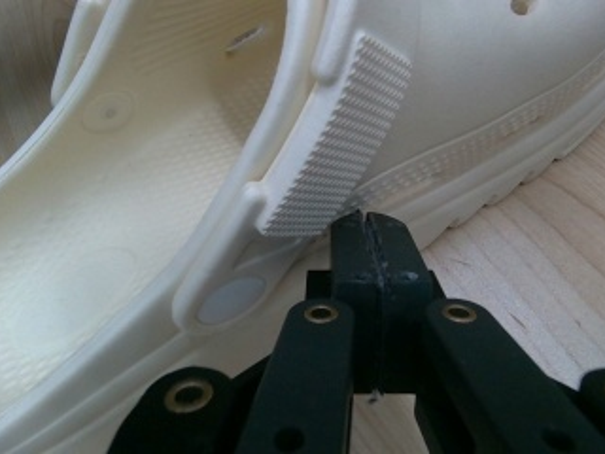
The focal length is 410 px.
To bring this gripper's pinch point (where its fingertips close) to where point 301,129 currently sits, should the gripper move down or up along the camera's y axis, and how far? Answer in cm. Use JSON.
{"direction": "up", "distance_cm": 2.2}

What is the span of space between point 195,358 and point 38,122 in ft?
0.607

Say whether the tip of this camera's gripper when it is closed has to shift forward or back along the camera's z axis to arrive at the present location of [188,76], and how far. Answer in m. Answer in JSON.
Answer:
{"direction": "forward", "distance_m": 0.023}

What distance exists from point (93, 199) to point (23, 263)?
0.091 ft

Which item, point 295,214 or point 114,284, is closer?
point 295,214

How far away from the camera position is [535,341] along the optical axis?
0.394 ft

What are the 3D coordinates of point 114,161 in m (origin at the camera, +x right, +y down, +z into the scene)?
(-0.060, -0.021, 0.137)

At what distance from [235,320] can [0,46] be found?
0.263 m

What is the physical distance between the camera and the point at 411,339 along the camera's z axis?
0.249ft

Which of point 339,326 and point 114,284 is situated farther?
point 114,284

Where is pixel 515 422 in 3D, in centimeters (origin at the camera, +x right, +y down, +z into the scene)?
(2.6, 2.4, 4.7)

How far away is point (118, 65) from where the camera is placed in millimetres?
119

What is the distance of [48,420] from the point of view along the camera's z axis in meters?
0.097

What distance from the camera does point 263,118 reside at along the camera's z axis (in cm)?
7.0

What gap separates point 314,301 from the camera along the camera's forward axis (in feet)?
0.246

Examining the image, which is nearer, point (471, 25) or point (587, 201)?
point (471, 25)

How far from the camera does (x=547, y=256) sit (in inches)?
5.09

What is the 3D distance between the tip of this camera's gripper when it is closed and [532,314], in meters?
0.060

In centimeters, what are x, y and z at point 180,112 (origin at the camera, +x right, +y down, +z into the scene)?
(-4.1, -3.8, 14.1)

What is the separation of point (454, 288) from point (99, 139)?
4.81 inches

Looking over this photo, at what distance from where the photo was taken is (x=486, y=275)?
132mm

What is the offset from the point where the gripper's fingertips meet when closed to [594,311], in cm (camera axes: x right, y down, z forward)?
(7.3, 1.9, 0.8)

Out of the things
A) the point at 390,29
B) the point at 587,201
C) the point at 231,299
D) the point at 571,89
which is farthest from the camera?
the point at 587,201

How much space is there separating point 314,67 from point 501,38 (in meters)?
0.054

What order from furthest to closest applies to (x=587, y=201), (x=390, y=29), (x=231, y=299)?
1. (x=587, y=201)
2. (x=231, y=299)
3. (x=390, y=29)

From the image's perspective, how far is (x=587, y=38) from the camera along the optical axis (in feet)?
0.327

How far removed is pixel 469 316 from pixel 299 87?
4.8 cm
